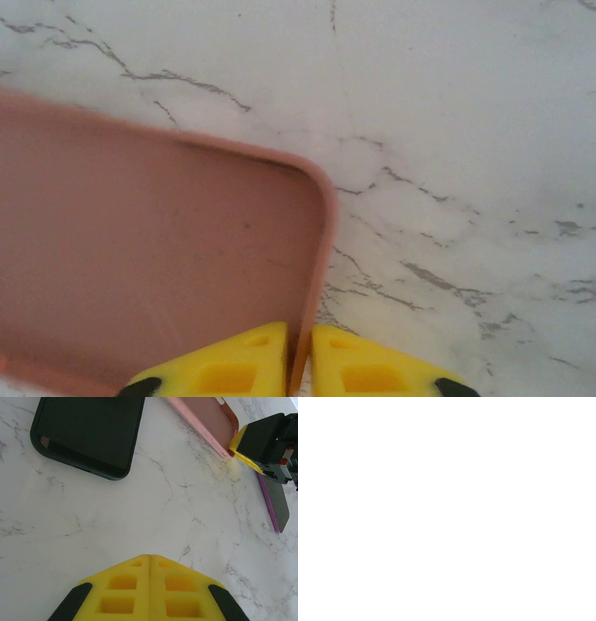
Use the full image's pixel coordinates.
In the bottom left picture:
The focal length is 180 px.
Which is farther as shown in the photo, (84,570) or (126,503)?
(126,503)

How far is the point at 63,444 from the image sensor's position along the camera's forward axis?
12.5 centimetres

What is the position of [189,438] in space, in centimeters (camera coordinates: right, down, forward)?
(5.0, -8.4, 21.9)

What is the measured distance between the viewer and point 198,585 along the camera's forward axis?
63mm

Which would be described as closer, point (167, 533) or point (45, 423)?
point (45, 423)

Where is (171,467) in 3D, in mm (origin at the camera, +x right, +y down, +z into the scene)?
(25, -44, 197)

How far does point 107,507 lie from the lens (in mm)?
150

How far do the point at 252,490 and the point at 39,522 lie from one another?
1.023 feet

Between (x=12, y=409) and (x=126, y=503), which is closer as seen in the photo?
(x=12, y=409)

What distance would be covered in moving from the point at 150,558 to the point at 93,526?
7.2cm

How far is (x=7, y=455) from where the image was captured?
11.3 cm

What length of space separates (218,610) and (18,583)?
0.118 m

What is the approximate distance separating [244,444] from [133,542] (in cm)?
18.3

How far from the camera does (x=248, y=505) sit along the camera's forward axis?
291mm

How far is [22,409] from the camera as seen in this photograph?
12.0cm

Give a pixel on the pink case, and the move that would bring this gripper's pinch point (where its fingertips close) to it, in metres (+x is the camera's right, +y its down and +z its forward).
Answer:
(209, 420), offset (0.082, -0.147, 0.148)

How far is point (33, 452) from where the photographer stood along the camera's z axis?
12.1 cm

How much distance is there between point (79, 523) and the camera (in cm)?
13.5
